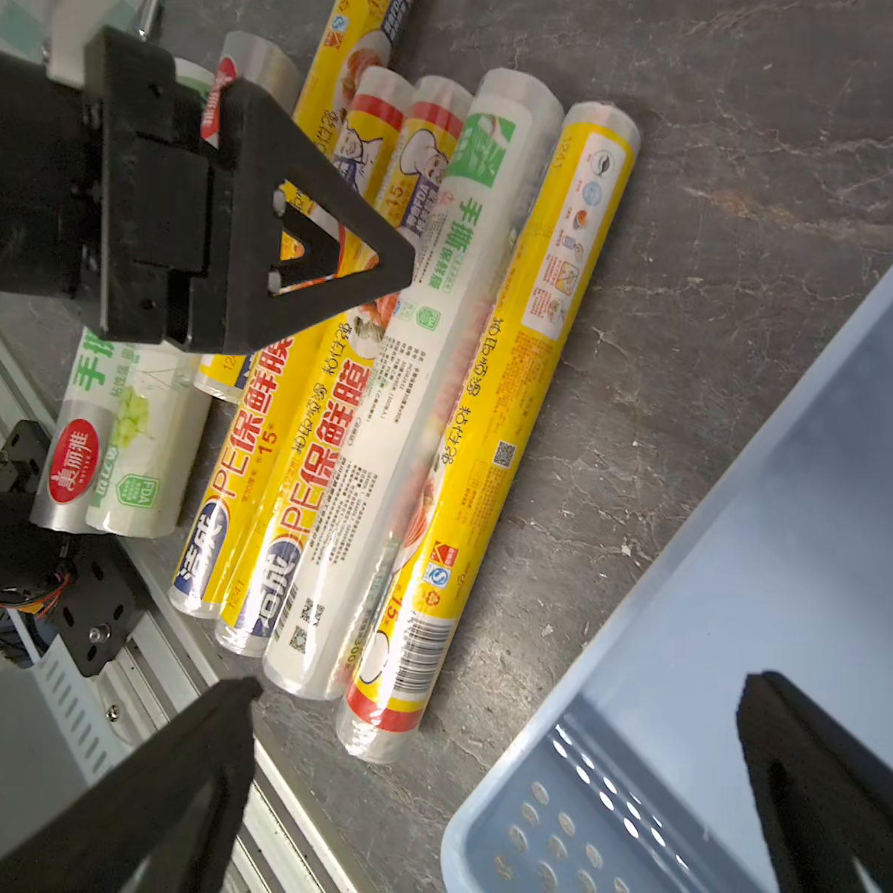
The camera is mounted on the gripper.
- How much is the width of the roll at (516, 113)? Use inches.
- 1.7 inches
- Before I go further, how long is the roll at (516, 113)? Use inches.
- 11.9 inches
